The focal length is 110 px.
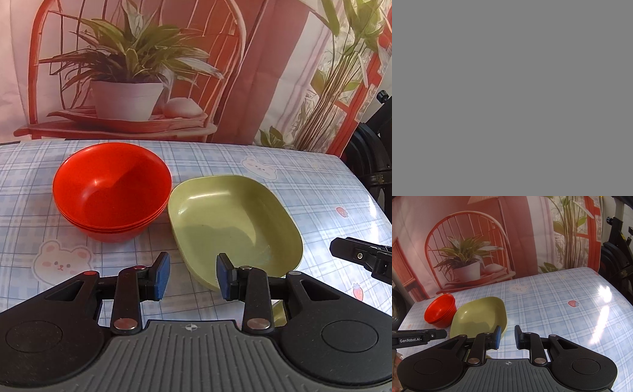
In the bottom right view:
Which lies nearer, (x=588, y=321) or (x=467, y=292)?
(x=588, y=321)

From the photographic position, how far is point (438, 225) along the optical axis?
0.338m

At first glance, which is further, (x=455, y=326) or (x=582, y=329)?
(x=455, y=326)

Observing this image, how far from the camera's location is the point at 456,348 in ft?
0.220

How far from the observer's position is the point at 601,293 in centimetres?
26.2

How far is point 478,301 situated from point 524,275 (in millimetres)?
323

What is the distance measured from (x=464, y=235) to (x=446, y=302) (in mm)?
288

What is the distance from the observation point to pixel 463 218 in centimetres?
34.0

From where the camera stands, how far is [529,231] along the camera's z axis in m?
0.402

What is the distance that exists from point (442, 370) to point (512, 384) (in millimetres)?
36

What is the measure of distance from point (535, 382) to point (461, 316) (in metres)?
0.302

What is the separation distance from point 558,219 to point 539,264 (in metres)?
0.245

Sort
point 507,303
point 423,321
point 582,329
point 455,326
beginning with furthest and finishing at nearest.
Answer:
point 423,321 > point 507,303 > point 455,326 > point 582,329

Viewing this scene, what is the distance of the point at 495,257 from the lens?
48.7 cm

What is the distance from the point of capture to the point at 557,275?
38.5 cm

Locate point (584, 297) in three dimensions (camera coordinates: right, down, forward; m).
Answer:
(0.223, -0.012, 0.271)

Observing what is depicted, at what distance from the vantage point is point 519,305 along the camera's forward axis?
12.27 inches

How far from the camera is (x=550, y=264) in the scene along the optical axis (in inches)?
19.98

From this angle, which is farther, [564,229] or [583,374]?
[564,229]

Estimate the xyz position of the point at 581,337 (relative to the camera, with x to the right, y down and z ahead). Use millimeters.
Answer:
(159, 77, 196)

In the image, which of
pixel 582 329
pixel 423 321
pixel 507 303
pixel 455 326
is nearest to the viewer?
pixel 582 329

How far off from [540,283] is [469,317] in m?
0.252

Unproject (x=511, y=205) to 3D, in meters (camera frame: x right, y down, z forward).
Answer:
(0.017, -0.372, 0.319)
